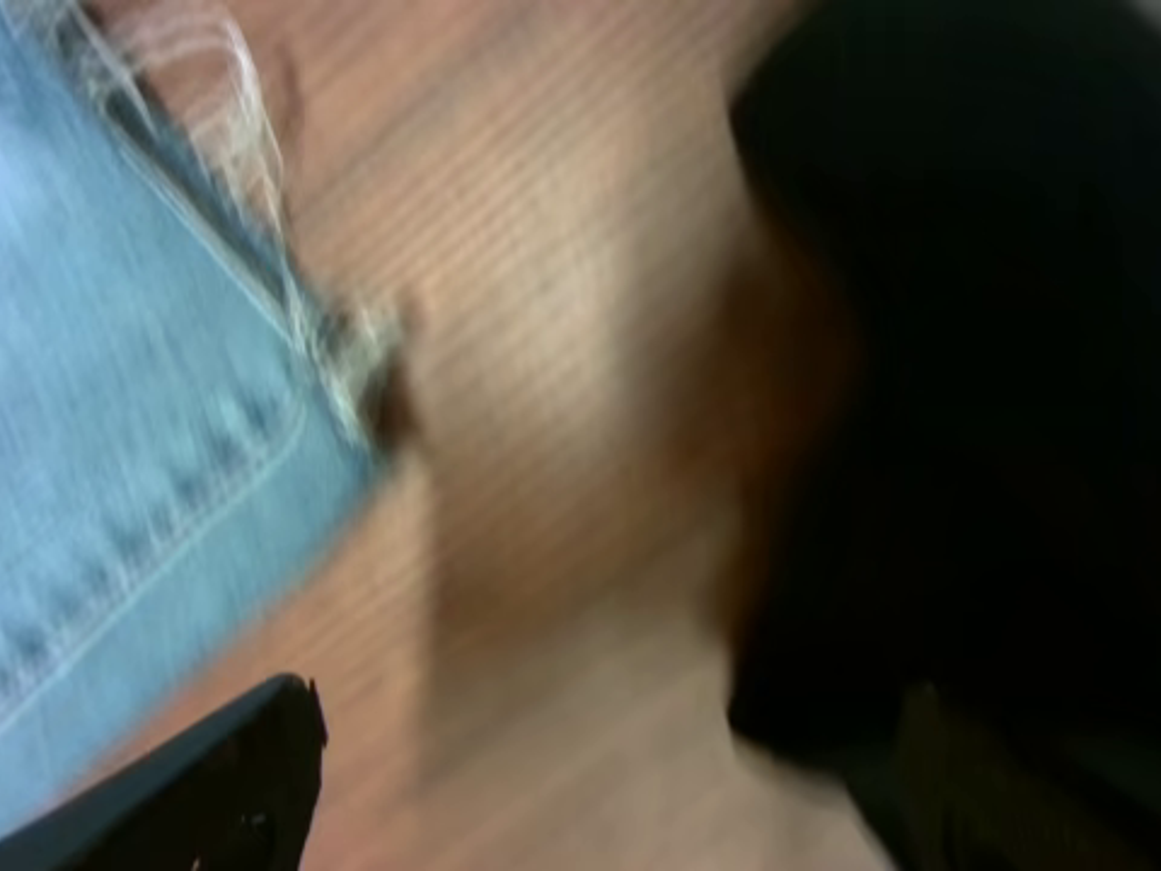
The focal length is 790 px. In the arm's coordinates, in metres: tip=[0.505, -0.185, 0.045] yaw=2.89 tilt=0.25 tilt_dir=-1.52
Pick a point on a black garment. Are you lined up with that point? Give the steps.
Black garment: at (1099, 364)
Spot straight below the gripper: (627, 581)
Gap right in the image ≈ 0.071 m
Gap up in the image ≈ 0.041 m
Image right, in the arm's axes = (cos(yaw), sin(yaw)) = (cos(2.89), sin(2.89)) = (-0.969, 0.249)
Image up, in the arm's axes = (-sin(yaw), cos(yaw)) = (-0.249, -0.969)
Move = gap right × image right + gap up × image up = 0.071 × (-0.969, 0.249) + 0.041 × (-0.249, -0.969) = (-0.079, -0.022) m
New position = tip + move = (0.505, -0.185) + (-0.079, -0.022) = (0.426, -0.207) m
Distance to move = √((-0.079)² + (-0.022)²) = 0.082 m
Lined up (within 0.02 m)? 0.082 ≥ 0.02, so no
